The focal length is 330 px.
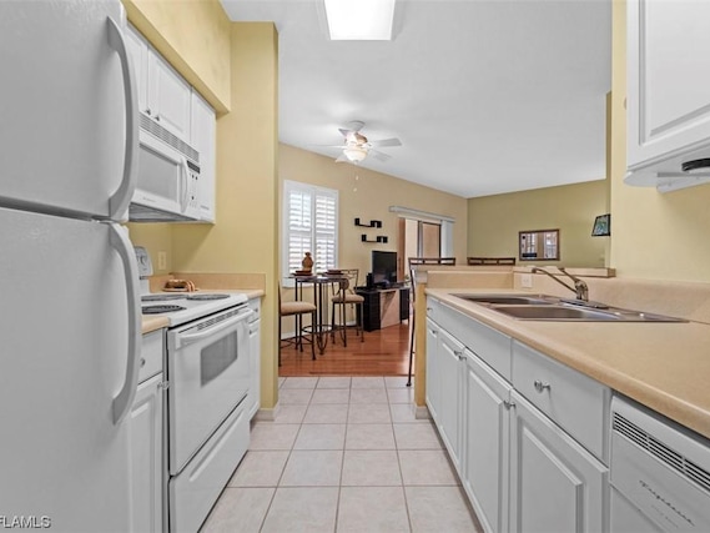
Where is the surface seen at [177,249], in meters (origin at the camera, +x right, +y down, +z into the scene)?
(-1.27, -0.13, 2.44)

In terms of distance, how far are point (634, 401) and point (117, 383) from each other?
0.97m

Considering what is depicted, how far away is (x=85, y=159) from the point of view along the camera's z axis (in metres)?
0.64

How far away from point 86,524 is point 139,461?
466 mm

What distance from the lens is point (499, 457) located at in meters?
1.05

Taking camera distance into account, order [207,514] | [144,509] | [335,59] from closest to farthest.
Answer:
[144,509], [207,514], [335,59]

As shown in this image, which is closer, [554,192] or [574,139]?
[574,139]

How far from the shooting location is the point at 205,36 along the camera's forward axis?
207cm

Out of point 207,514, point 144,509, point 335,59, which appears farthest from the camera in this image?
point 335,59

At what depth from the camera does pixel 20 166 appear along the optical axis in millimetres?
510

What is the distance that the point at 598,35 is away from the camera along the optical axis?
2409 millimetres

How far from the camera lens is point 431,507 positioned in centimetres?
149

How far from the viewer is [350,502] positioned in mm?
1526

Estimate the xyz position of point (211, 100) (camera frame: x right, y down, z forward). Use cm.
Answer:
(-96, -112, 227)

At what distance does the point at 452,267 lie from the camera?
2.50 m

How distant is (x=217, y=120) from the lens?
7.98ft

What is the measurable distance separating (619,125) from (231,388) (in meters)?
2.15

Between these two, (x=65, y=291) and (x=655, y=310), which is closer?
(x=65, y=291)

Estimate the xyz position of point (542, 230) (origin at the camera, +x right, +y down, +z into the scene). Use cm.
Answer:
(432, -83, 744)

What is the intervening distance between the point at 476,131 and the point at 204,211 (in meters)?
3.61

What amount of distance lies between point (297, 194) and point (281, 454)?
368 cm

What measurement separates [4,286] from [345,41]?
2743mm

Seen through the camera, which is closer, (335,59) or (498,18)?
(498,18)
